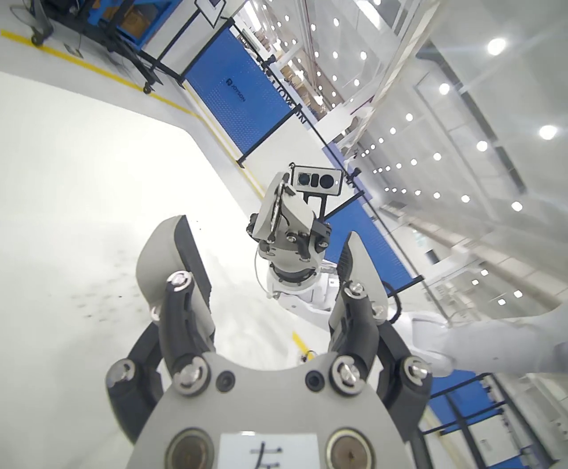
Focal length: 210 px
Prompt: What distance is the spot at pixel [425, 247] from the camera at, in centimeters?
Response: 551.8 centimeters.

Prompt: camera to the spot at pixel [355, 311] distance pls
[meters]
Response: 0.083 meters.

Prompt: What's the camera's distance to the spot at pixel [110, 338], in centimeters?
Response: 19.2 centimeters.

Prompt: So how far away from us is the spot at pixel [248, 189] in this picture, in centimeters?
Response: 297.4 centimeters.

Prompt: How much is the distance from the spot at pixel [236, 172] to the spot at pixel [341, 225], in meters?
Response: 1.695 meters.

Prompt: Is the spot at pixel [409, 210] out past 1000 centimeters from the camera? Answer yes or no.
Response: No.

